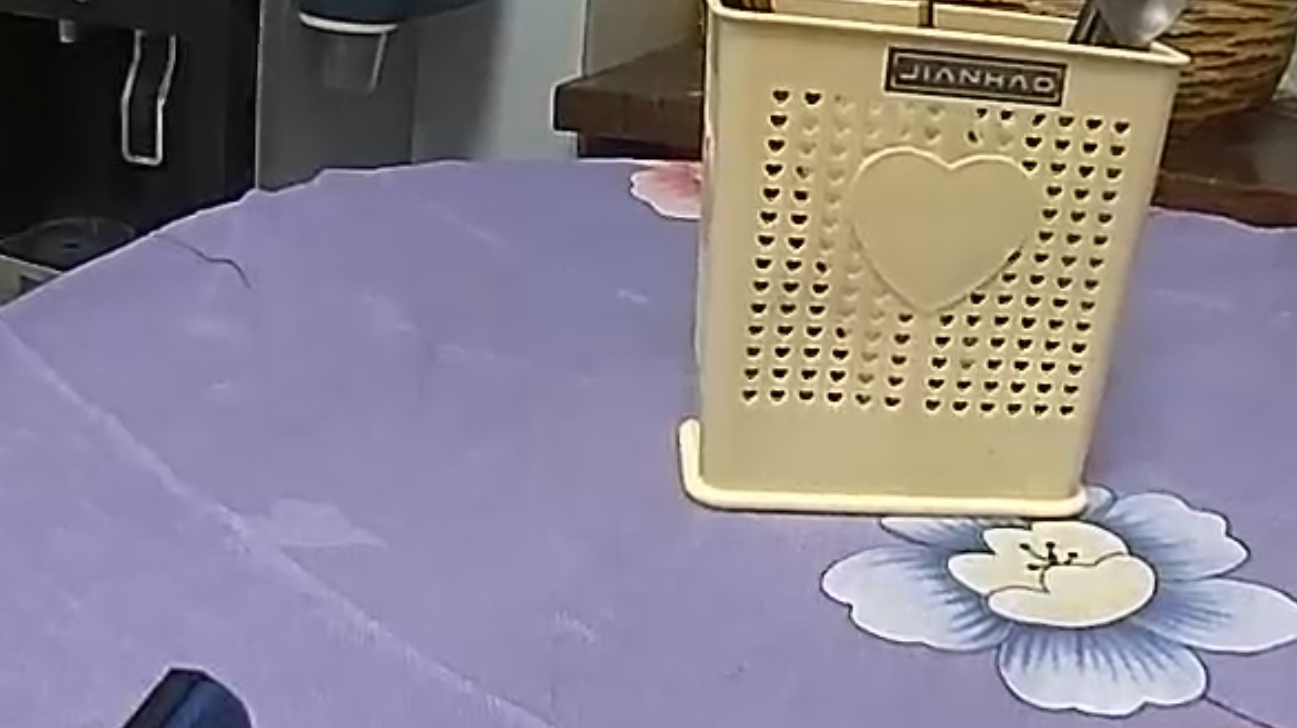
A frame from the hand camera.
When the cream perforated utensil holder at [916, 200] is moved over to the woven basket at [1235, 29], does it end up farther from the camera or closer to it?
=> Farther.
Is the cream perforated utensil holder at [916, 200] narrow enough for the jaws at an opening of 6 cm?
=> No.
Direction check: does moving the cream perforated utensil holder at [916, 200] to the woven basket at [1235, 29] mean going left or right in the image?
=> Right.
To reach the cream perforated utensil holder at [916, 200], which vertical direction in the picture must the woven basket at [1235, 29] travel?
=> Down.
